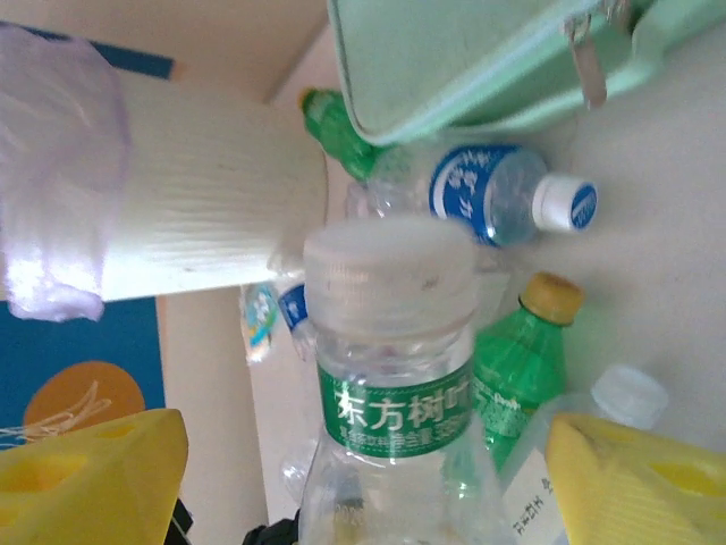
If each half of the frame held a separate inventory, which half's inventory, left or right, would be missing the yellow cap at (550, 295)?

left

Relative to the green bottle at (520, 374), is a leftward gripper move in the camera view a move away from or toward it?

away from

